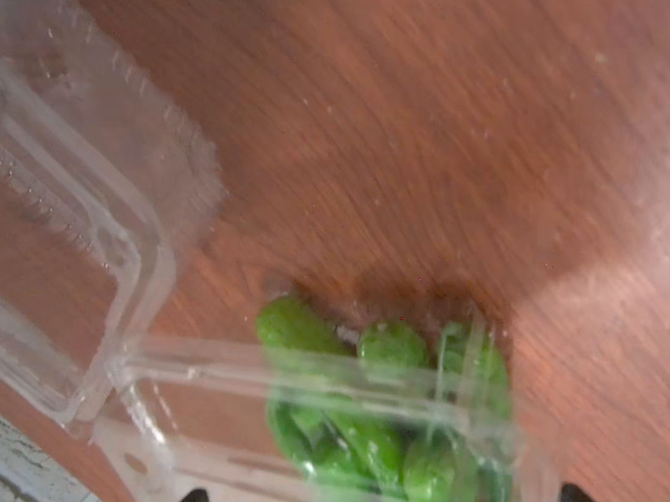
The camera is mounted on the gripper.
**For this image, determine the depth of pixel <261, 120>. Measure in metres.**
I'd estimate 0.143 m.

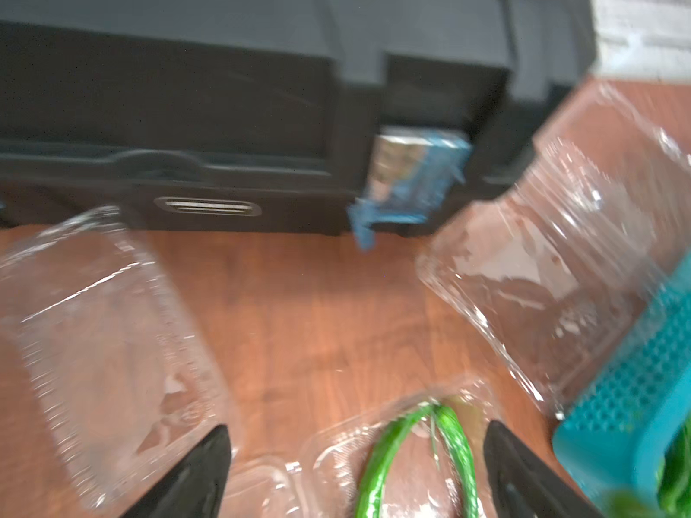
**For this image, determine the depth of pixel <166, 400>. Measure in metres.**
I'd estimate 0.215 m.

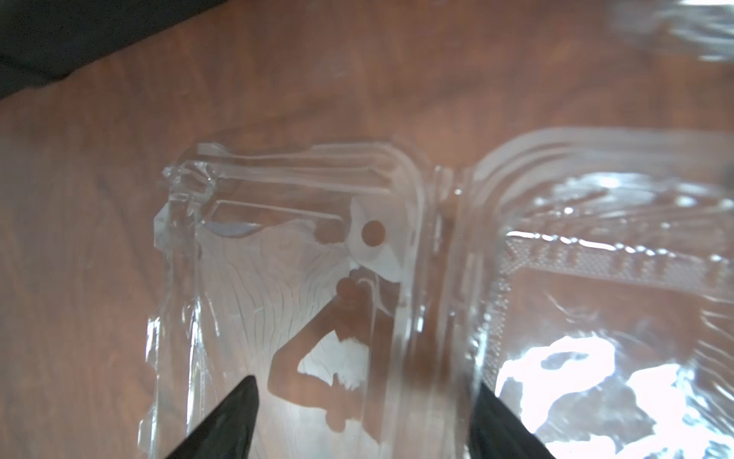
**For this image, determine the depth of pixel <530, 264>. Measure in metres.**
I'd estimate 0.096 m.

